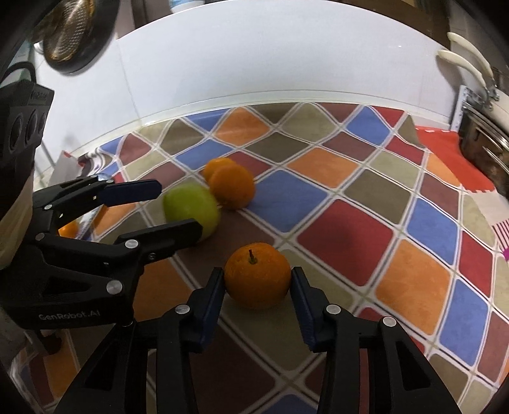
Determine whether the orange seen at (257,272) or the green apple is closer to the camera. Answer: the orange
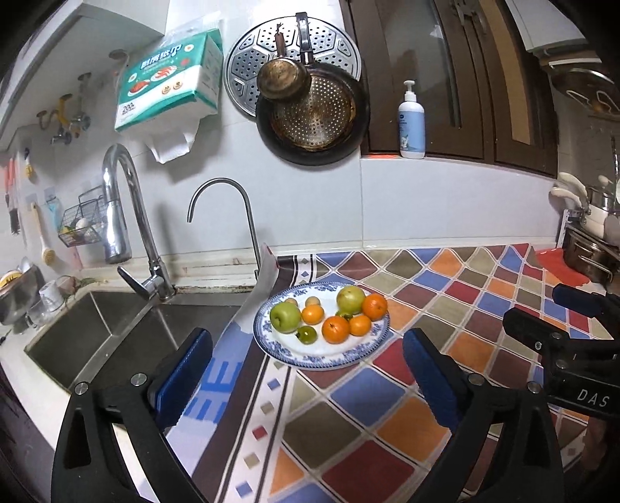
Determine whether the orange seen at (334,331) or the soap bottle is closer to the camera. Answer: the orange
